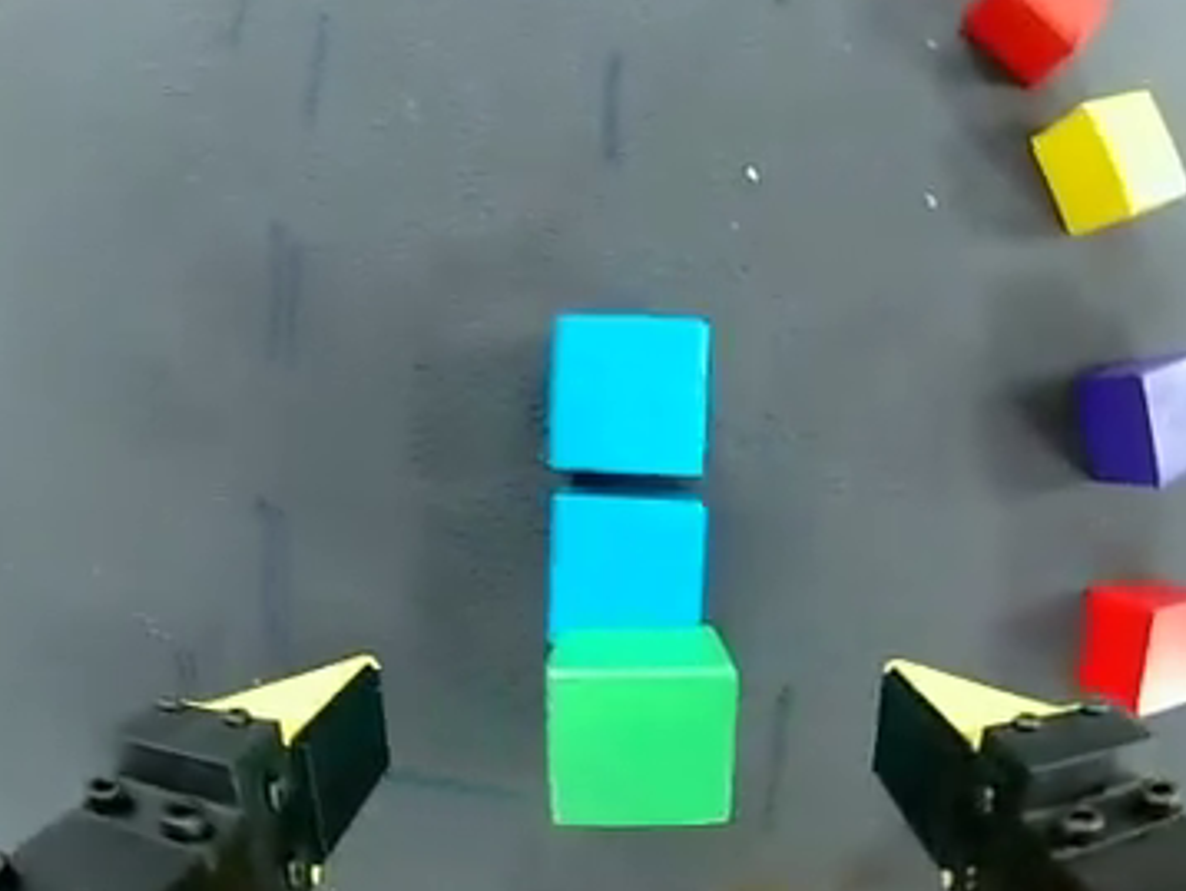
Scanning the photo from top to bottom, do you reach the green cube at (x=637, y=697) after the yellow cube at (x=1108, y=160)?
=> Yes.
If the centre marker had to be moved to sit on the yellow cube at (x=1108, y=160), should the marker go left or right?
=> Right.
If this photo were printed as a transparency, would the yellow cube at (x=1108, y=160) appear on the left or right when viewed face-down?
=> Left.
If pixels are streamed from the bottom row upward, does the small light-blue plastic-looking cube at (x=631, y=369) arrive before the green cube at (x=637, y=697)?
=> No.
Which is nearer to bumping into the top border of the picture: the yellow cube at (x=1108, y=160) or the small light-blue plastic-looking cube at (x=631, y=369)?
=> The yellow cube.
